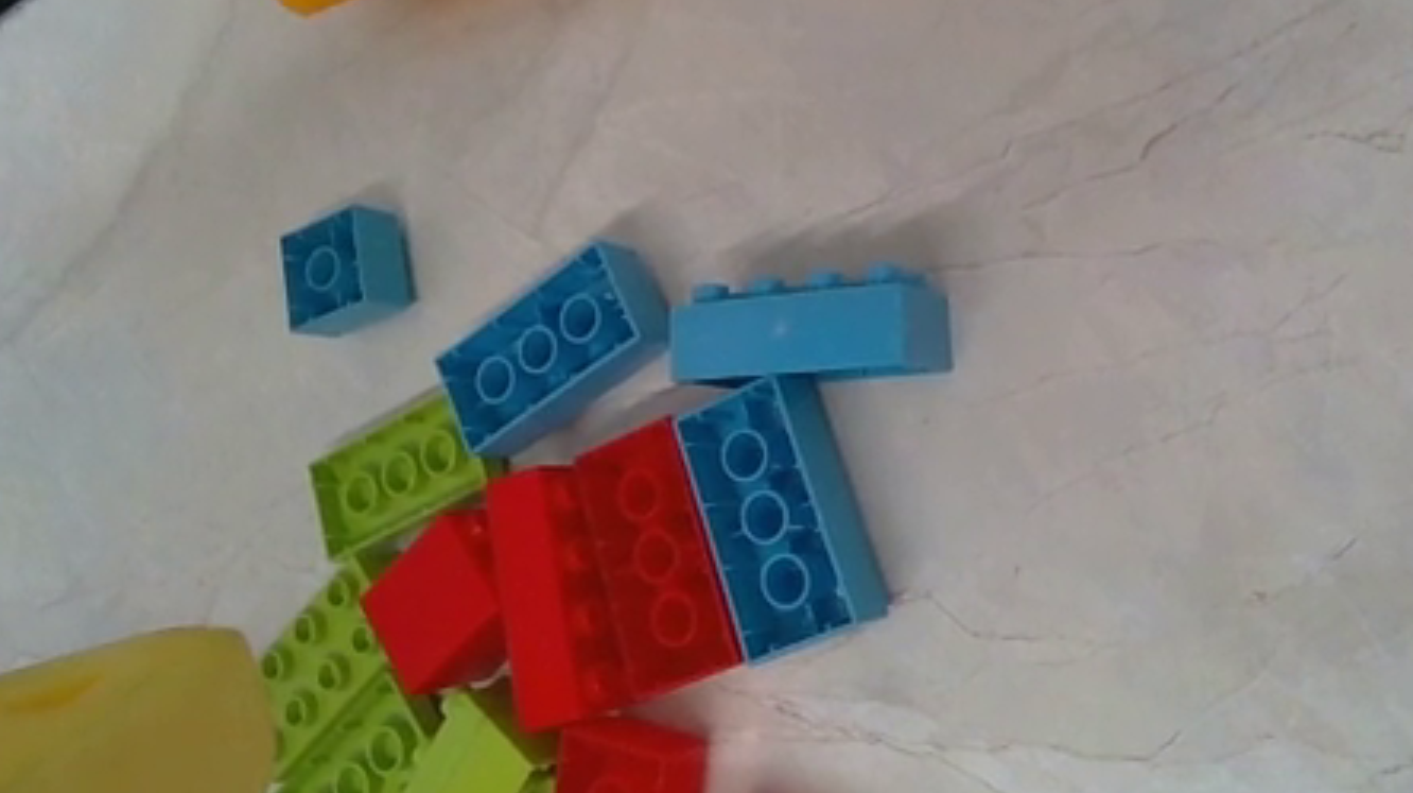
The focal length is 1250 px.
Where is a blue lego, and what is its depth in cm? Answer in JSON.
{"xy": [787, 536], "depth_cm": 30.0}
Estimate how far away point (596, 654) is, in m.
0.315
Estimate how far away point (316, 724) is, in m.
0.355
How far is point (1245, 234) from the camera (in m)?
0.290
